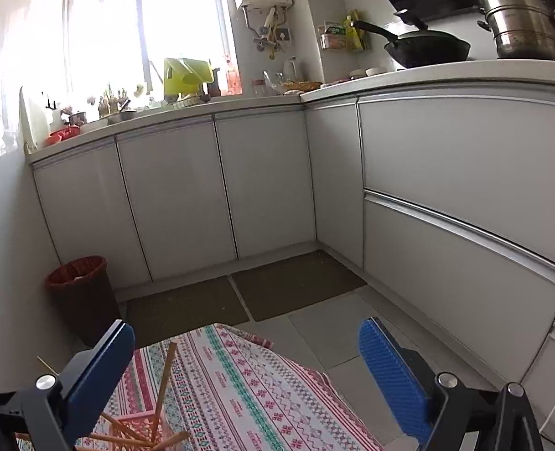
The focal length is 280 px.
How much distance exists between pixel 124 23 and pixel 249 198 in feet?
4.800

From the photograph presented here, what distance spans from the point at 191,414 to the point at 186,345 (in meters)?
0.162

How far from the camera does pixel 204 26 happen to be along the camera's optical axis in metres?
1.433

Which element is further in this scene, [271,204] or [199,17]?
[199,17]

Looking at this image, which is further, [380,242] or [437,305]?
[380,242]

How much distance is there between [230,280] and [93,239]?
0.639m

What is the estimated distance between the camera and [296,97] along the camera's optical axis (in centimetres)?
113.0

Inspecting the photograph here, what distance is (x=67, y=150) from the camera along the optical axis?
0.854 metres

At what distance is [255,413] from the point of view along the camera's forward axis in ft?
1.167

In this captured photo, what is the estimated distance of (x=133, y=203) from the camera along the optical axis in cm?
102.2

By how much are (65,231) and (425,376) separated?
49.76 inches

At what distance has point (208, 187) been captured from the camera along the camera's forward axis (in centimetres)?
112.2

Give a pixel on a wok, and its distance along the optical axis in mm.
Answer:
[426,48], 667 mm

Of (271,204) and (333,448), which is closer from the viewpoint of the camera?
(333,448)

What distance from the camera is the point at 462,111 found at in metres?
0.491

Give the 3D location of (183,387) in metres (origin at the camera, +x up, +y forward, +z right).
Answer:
(-0.277, 0.404, -0.156)

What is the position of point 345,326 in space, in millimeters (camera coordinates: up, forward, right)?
(-336, 889, 235)

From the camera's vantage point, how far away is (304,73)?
154.4cm
